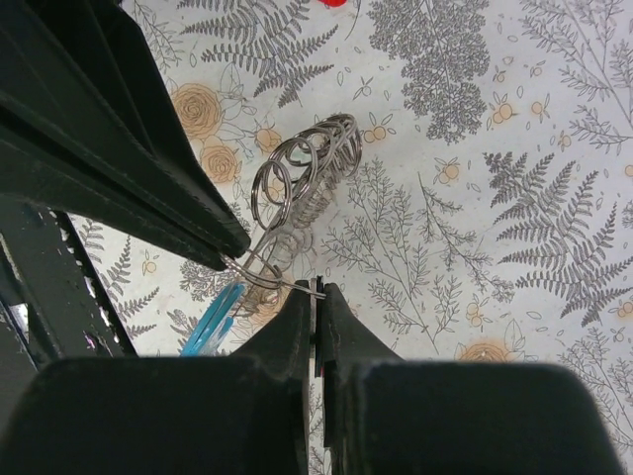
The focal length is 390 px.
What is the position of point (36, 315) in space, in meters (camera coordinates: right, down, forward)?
(-0.207, 0.053, 0.279)

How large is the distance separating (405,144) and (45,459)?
0.921 feet

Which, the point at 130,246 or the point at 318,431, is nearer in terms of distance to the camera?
the point at 318,431

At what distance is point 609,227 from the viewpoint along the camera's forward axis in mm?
294

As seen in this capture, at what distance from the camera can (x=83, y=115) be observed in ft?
0.25

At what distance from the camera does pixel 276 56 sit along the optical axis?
0.900ft

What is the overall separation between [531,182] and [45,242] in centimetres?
36.1

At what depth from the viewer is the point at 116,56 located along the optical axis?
4.45 inches

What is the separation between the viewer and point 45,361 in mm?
280

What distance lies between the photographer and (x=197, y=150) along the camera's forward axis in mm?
277

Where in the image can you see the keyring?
(308, 159)

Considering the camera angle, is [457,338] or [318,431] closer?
[318,431]

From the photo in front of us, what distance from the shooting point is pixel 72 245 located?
0.28m

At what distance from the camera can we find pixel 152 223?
9.5 cm

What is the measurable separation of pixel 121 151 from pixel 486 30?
29.0 cm

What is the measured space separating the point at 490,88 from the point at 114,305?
31.9 centimetres

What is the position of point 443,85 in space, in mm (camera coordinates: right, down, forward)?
(90, -114, 281)

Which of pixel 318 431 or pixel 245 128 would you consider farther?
pixel 245 128
